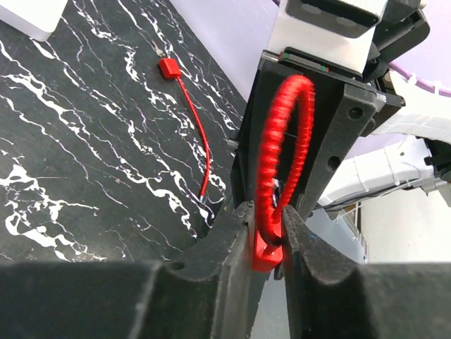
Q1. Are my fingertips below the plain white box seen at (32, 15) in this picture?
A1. yes

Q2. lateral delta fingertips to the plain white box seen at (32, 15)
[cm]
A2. left by 28.7 cm

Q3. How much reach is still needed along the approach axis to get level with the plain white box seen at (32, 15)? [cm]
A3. 29.7 cm

